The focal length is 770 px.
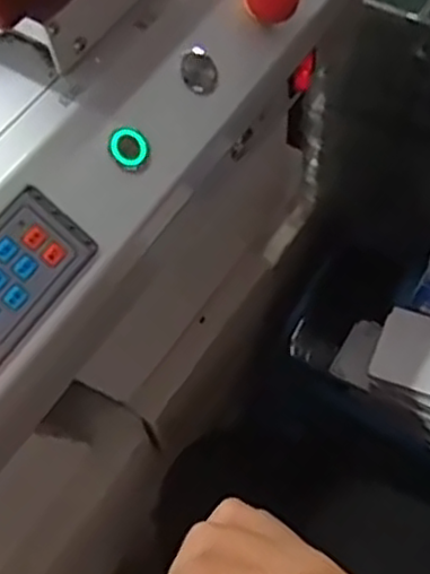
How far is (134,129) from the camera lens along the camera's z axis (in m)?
0.384

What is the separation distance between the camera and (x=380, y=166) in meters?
0.718

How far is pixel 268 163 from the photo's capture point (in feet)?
2.454

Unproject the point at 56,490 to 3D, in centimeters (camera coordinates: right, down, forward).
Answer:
(-15.4, 20.3, 77.6)

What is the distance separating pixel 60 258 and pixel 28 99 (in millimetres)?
79

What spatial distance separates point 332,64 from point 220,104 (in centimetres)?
28.6

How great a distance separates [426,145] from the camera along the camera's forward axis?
67.6 cm

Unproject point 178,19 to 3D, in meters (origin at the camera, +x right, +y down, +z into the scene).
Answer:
(-0.017, -0.138, 0.406)

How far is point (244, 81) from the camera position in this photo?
0.418 meters

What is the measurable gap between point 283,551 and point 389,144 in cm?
47.3

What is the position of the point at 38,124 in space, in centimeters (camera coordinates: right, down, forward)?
(-8.0, -7.5, 37.0)

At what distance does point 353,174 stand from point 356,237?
0.094 m

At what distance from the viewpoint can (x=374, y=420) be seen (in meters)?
0.740

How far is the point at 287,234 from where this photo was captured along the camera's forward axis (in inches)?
33.61

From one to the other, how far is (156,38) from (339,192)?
1.300ft

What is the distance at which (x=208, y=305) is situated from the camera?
0.711m

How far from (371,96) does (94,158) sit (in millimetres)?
363

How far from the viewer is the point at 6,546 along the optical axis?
2.421 feet
